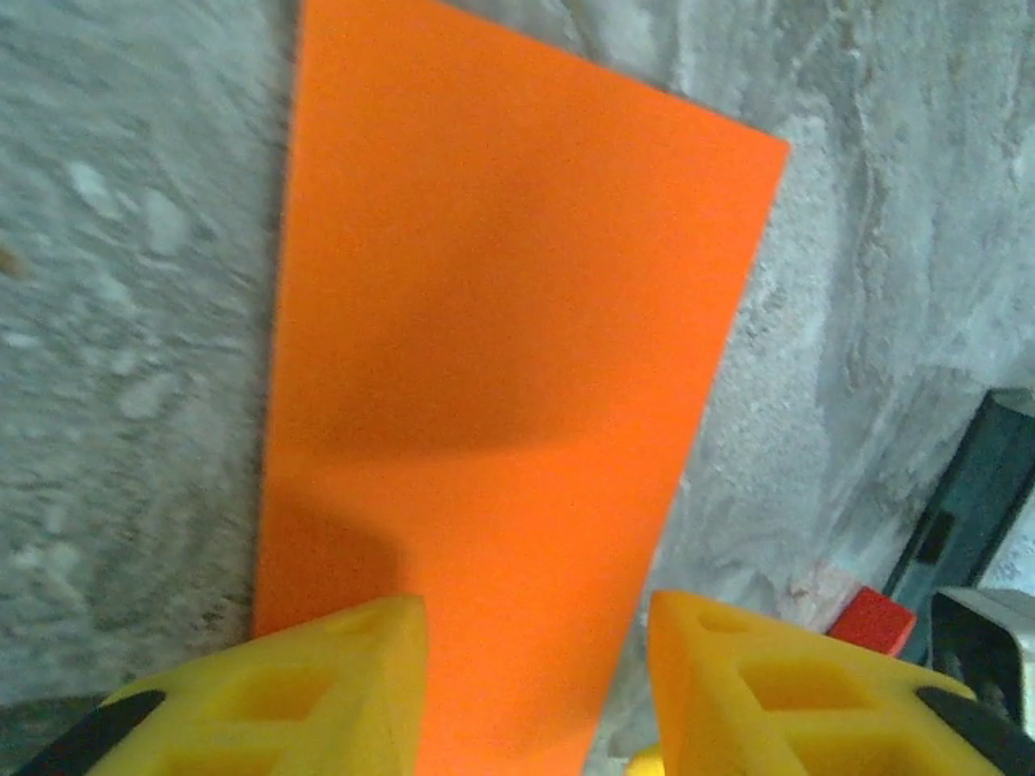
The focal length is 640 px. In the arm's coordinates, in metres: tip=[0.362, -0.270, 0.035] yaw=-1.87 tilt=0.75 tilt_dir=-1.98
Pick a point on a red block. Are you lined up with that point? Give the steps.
Red block: pixel (874, 618)
Spot straight below the gripper: (464, 566)
Error right in the image ≈ 0.261 m
Error up in the image ≈ -0.212 m
Image right, in the arm's axes = (cos(yaw), sin(yaw)) = (cos(-1.87), sin(-1.87)) = (-0.295, -0.956)
Image up, in the arm's axes = (-sin(yaw), cos(yaw)) = (0.956, -0.295)
Move = error right * image right + error up * image up = 0.261 * (-0.295, -0.956) + (-0.212) * (0.956, -0.295) = (-0.280, -0.187) m
Goal = tip + move = (0.362, -0.270) + (-0.280, -0.187) = (0.082, -0.457) m
Distance to move = sqrt((-0.280)^2 + (-0.187)^2) = 0.337 m
Lined up (within 0.02 m)? 0.337 >= 0.02, so no
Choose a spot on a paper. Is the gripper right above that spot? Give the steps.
Paper: pixel (503, 324)
Spot straight below the gripper: (464, 566)
Error right in the image ≈ 0.009 m
Error up in the image ≈ 0.042 m
Image right, in the arm's axes = (cos(yaw), sin(yaw)) = (cos(-1.87), sin(-1.87)) = (-0.295, -0.956)
Image up, in the arm's axes = (-sin(yaw), cos(yaw)) = (0.956, -0.295)
Move = error right * image right + error up * image up = 0.009 * (-0.295, -0.956) + 0.042 * (0.956, -0.295) = (0.037, -0.021) m
Goal = tip + move = (0.362, -0.270) + (0.037, -0.021) = (0.399, -0.291) m
Distance to move = sqrt(0.037^2 + (-0.021)^2) = 0.043 m
Lined up (within 0.02 m)? 0.043 >= 0.02, so no
